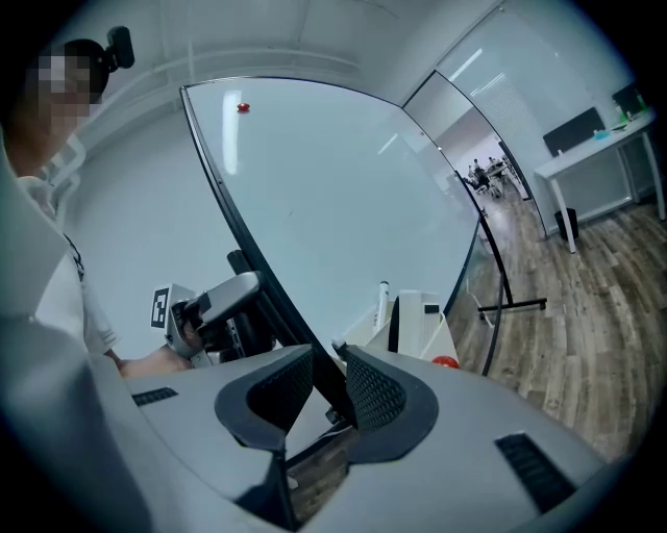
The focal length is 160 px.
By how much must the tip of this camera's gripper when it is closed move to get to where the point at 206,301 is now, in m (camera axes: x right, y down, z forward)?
(-0.127, -0.015, 0.033)

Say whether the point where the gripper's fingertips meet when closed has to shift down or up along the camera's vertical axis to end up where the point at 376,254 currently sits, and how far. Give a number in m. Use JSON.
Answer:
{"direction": "up", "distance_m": 0.075}

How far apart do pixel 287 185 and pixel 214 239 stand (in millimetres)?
797

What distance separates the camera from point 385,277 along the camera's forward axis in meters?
0.288

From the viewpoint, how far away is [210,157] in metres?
0.193

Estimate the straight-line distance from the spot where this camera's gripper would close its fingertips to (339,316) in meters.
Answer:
0.127

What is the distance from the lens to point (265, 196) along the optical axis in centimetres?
23.5

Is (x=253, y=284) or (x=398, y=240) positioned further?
(x=398, y=240)

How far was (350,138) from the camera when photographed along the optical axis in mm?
375

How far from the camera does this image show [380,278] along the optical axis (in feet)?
0.926

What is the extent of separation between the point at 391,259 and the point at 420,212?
0.733 feet

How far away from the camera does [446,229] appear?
1.504ft

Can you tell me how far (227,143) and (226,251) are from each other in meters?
0.708

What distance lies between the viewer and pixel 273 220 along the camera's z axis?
0.757 feet

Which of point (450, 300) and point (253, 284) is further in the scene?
point (450, 300)

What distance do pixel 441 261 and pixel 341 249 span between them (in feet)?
1.035

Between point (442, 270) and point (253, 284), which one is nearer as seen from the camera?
point (253, 284)

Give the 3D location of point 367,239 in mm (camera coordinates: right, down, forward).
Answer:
(67, -50, 295)

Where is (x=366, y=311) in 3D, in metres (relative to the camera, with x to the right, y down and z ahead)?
(0.056, 0.076, 0.251)

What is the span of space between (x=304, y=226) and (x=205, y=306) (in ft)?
0.590

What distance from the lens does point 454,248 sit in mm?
451

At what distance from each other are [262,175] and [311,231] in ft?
0.451

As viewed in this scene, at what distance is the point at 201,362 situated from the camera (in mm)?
132

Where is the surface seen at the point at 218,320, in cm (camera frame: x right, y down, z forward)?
(-11.3, 5.4, 13.1)

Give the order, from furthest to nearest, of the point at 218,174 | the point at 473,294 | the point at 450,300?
the point at 473,294
the point at 450,300
the point at 218,174

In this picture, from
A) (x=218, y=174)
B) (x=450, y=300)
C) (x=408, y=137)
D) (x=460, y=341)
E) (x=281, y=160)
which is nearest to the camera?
(x=218, y=174)

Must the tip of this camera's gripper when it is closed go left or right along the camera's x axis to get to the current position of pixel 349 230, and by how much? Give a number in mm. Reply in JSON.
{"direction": "right", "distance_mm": 39}
